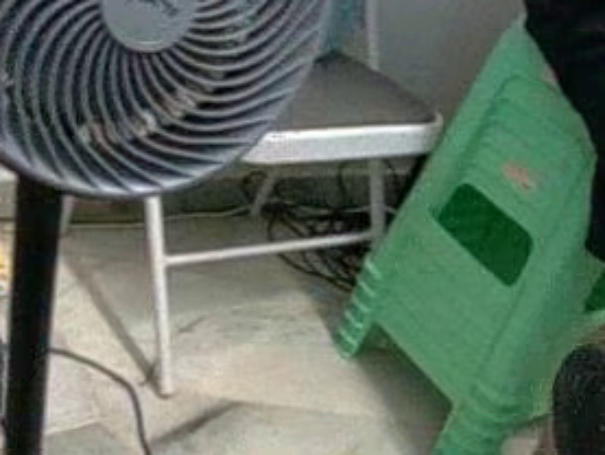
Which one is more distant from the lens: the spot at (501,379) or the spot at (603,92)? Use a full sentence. Ranking the spot at (501,379) and the spot at (603,92) by depth, the farther comes out as the spot at (501,379).
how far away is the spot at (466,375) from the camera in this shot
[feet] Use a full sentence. The spot at (466,375) appears at a camera distance of 4.0 feet.
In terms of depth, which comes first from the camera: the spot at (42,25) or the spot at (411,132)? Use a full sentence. Out of the spot at (42,25) and the spot at (411,132), closest to the camera is the spot at (42,25).
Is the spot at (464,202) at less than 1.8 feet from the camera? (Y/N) N
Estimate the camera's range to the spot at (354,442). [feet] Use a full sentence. The spot at (354,442) is at a depth of 4.0 feet.
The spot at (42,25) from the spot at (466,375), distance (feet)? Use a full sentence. The direct distance between the spot at (42,25) and the spot at (466,375) works out to 2.8 feet.
